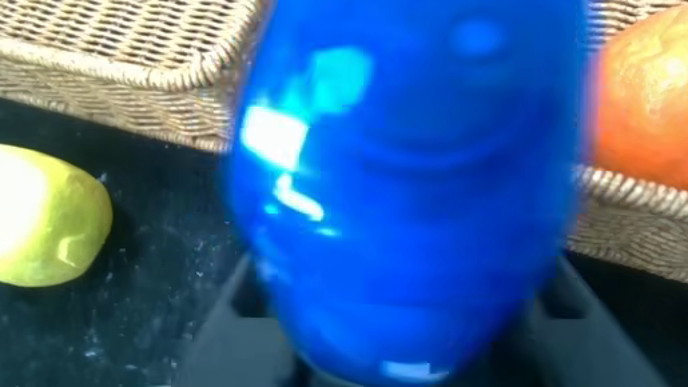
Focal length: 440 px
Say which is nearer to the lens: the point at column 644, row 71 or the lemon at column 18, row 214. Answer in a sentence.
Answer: Comparing how far the point at column 644, row 71 and the lemon at column 18, row 214 are from the camera, the nearer is the point at column 644, row 71.
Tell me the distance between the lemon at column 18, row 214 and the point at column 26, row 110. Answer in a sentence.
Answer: The distance from the lemon at column 18, row 214 to the point at column 26, row 110 is 12.0 cm.
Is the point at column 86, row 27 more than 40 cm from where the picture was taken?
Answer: Nope
